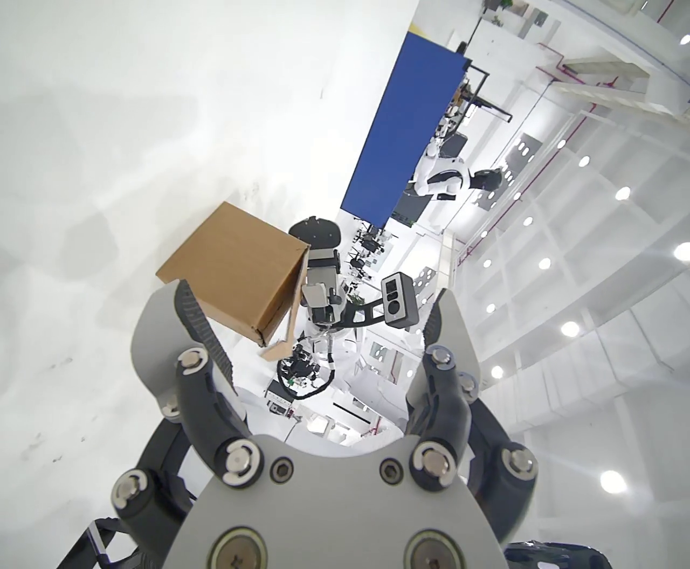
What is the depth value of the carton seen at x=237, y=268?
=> 189 millimeters
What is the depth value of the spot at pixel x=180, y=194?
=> 163 millimeters
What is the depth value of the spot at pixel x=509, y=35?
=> 5185 millimeters
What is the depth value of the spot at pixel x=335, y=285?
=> 315 millimeters
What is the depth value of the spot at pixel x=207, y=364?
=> 76 millimeters
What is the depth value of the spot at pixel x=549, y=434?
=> 4479 millimeters
